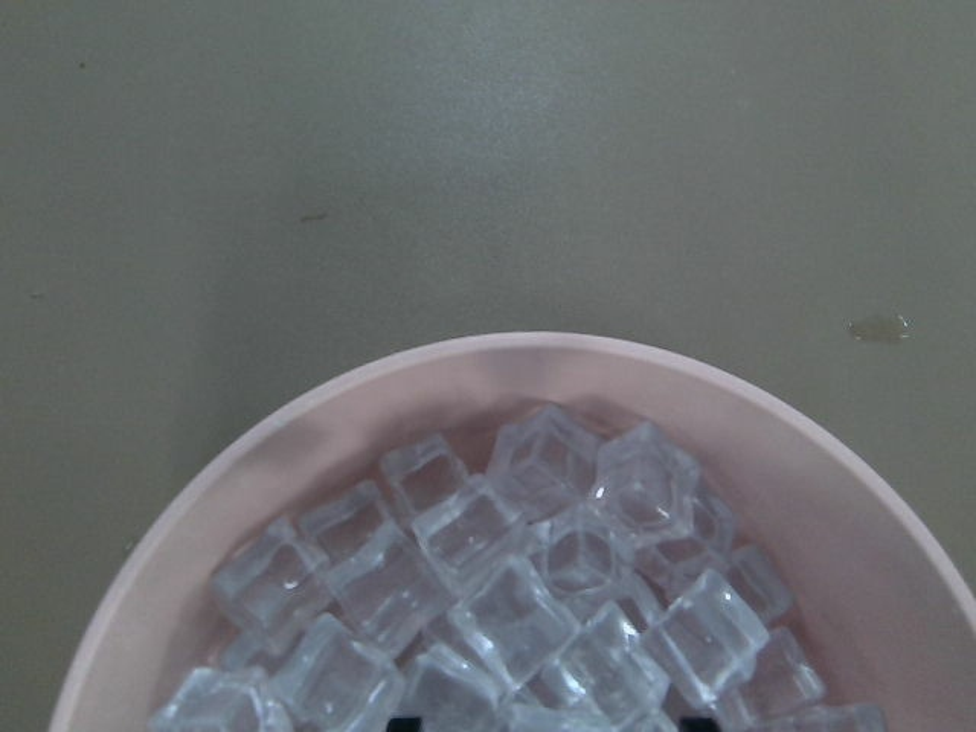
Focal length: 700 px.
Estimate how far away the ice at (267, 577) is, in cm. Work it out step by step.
Actual size ~ 2.5 cm
Edges: (242, 552), (310, 620)
Size in the image = sqrt((310 - 242)**2 + (620 - 552)**2) = 96 px
Distance = focal length * actual size / size in the image = 700 * 2.5 / 96 = 18.2 cm
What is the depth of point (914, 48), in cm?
29.0
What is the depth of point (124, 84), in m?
0.28
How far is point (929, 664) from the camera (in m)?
0.16
